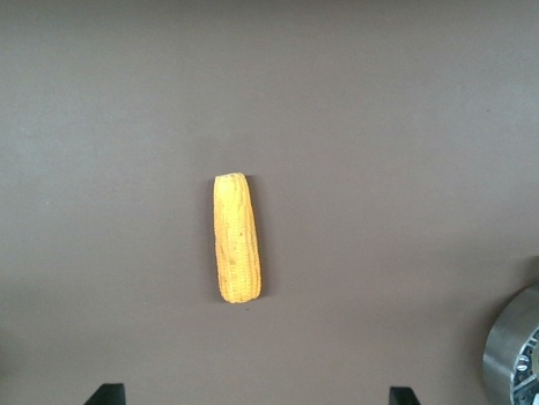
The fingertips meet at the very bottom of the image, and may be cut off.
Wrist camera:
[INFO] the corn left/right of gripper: left
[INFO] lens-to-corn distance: 52.8 cm
